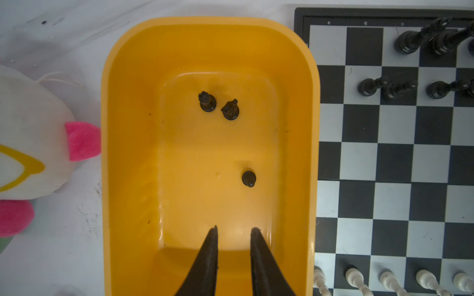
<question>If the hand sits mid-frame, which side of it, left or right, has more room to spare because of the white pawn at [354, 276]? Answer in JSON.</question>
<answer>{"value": "left"}</answer>
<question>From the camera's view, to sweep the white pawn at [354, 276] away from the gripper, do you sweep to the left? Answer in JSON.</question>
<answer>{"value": "no"}</answer>
